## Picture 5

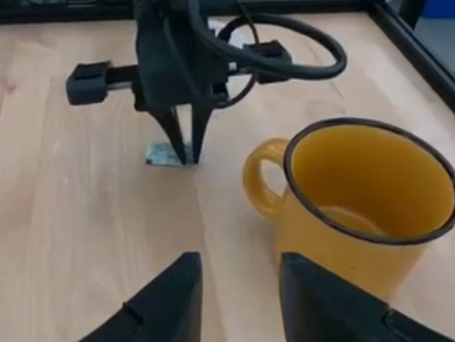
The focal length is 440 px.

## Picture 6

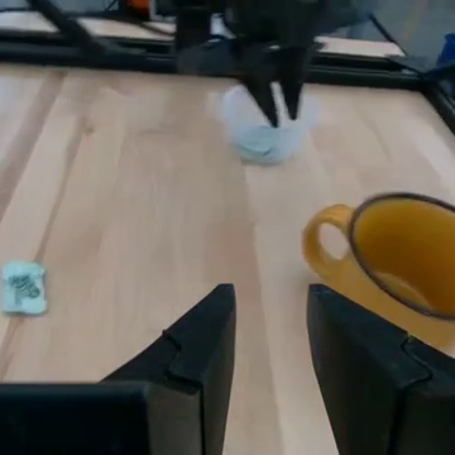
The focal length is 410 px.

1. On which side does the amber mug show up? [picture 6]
right
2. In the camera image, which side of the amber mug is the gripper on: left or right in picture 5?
left
